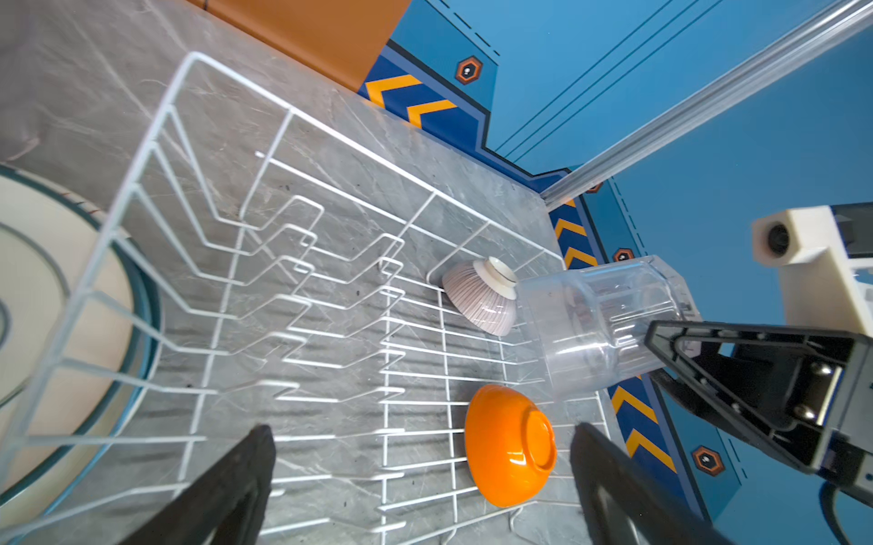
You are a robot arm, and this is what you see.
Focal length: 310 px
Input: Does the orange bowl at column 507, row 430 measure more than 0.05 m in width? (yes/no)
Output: yes
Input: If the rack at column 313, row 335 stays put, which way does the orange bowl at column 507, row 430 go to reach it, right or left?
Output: left
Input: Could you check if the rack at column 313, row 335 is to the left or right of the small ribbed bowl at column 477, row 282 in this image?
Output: left
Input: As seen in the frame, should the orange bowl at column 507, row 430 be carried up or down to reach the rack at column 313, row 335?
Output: up
